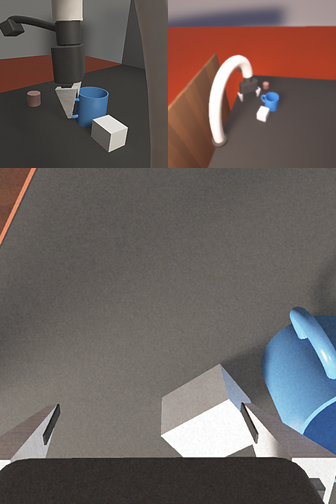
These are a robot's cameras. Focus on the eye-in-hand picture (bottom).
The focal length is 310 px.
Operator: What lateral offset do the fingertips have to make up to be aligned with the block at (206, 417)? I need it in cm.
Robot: Should be 5 centimetres right.
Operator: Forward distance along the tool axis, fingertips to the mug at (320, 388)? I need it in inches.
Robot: 1 inch more.
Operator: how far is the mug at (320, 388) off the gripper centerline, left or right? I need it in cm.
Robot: It comes to 11 centimetres right.
